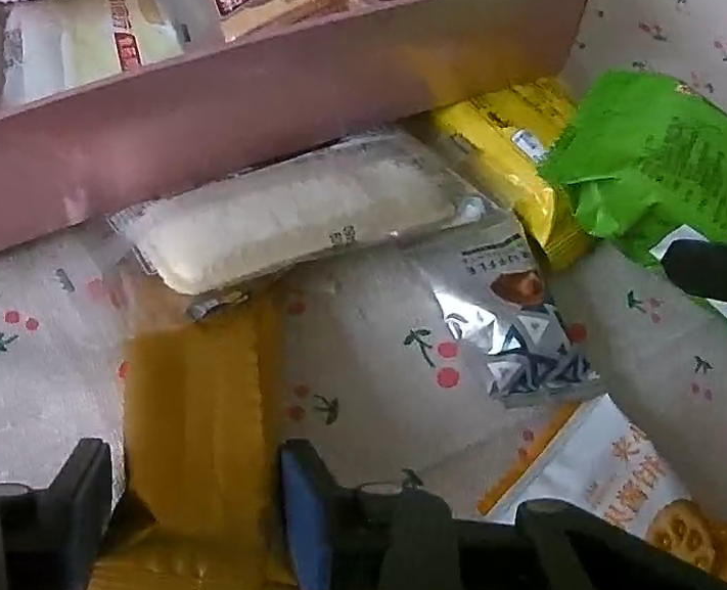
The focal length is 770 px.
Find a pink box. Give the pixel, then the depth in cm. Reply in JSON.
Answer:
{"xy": [98, 170], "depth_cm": 17.8}

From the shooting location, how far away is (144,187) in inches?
7.64

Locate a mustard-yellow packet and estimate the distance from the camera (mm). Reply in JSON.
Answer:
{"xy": [200, 405], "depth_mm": 148}

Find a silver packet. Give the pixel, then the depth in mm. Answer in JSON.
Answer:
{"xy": [517, 323], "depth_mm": 197}

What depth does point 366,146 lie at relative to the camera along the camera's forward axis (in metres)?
0.213

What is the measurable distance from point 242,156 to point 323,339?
55mm

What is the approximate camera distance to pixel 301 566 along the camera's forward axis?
0.110 m

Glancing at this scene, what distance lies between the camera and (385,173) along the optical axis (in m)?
0.208

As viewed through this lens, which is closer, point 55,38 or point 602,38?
point 55,38

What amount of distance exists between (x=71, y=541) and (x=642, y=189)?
0.172 metres

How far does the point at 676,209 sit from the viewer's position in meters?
0.200

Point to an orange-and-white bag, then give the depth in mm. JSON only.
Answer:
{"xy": [630, 487], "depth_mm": 180}

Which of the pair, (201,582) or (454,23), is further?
(454,23)

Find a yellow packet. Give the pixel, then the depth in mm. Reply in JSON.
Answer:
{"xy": [507, 139], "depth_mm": 233}

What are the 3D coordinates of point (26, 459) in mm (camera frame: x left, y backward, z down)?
(76, -159, 39)

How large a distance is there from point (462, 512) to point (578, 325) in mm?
70

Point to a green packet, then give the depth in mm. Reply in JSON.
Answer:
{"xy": [671, 160], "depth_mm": 202}

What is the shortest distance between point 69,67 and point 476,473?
0.156 m

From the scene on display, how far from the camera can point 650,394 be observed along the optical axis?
8.38 inches

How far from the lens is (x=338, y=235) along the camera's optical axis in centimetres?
19.4

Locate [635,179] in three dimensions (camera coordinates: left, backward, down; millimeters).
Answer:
(-78, -203, -31)

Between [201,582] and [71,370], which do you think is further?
[71,370]

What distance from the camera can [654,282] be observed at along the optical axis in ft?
0.777
